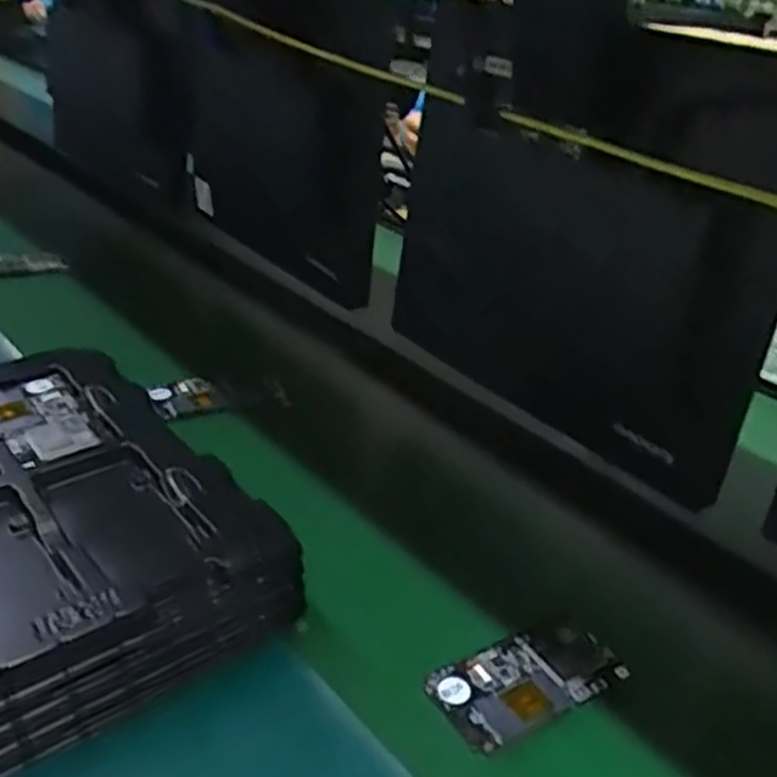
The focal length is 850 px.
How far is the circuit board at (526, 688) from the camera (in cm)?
54.2
